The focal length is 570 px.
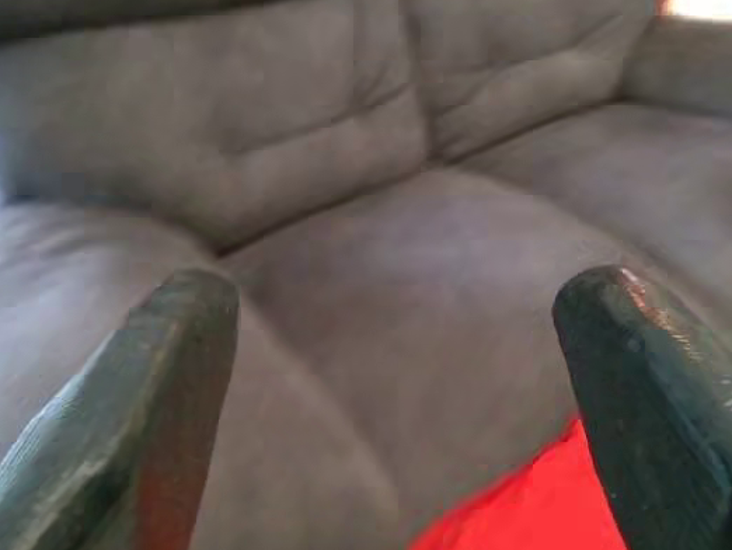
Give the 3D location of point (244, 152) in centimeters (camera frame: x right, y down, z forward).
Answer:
(-17.8, -18.0, 81.7)

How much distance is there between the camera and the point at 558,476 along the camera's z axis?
473mm

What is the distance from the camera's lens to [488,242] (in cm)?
76.1

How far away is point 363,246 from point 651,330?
70.8 cm

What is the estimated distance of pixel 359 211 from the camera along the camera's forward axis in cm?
85.5

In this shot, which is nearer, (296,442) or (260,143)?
(296,442)

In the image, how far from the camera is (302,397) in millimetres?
464

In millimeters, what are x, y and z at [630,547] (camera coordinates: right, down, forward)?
(36, 37, 77)

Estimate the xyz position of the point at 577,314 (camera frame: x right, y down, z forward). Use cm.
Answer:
(3.4, 0.6, 9.3)

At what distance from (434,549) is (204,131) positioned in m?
0.614

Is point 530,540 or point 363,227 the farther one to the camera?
point 363,227

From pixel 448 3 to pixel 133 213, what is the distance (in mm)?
625

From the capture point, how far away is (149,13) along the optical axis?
2.542 feet

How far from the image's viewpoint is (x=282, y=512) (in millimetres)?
352

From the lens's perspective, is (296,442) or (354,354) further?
(354,354)

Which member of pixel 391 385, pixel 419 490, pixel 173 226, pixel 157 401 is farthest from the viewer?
pixel 173 226

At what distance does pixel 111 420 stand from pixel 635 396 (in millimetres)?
63

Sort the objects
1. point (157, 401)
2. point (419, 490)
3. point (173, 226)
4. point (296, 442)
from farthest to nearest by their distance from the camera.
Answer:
point (173, 226) > point (419, 490) > point (296, 442) > point (157, 401)

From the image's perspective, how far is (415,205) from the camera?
84.9 centimetres

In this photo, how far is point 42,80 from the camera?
0.735 metres

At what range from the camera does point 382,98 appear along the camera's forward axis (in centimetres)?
91.8

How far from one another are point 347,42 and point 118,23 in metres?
0.332

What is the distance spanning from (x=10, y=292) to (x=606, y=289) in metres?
0.587
